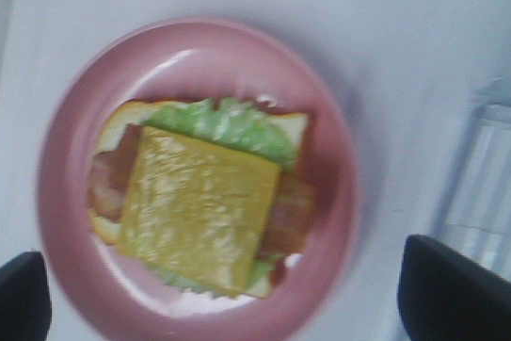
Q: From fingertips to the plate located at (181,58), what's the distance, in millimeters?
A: About 192 mm
